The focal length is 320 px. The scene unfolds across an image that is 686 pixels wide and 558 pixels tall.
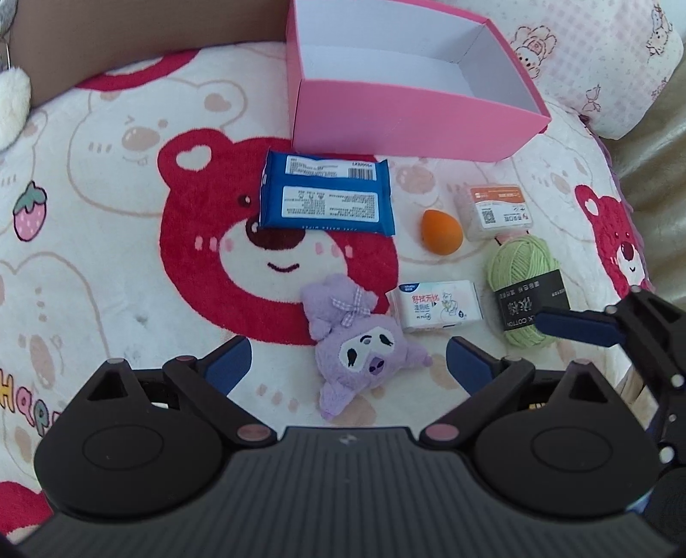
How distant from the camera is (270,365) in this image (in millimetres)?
249

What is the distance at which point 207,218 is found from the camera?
278 mm

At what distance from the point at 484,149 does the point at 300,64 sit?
0.24 meters

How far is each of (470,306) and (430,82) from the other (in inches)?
12.62

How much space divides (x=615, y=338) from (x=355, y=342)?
18.3cm

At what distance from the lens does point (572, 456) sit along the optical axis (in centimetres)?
4.3

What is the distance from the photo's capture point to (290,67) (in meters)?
0.30

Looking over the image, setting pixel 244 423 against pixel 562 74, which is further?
pixel 562 74

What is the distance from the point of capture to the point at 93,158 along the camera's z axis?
0.27 m

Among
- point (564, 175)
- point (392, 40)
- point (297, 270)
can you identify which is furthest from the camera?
point (564, 175)

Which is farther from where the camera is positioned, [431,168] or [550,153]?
[550,153]

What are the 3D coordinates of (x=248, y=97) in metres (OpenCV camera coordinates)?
(-0.114, -0.194, 0.326)

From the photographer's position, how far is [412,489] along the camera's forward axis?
0.146 feet

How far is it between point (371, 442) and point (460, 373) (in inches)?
2.94

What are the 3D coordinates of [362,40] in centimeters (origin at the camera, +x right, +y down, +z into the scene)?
(2.4, -31.7, 37.6)

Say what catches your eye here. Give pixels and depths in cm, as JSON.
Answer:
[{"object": "purple plush", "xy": [365, 348], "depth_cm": 24.1}, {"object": "orange sponge egg", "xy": [441, 231], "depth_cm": 30.2}, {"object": "blue wipes pack", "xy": [325, 195], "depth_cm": 29.2}, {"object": "empty pink box", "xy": [398, 120], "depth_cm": 28.1}, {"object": "green yarn ball", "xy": [522, 287], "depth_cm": 27.0}, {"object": "white tissue pack", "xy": [437, 304], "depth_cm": 28.4}]

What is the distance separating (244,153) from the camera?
306 millimetres

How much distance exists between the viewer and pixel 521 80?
0.31 metres
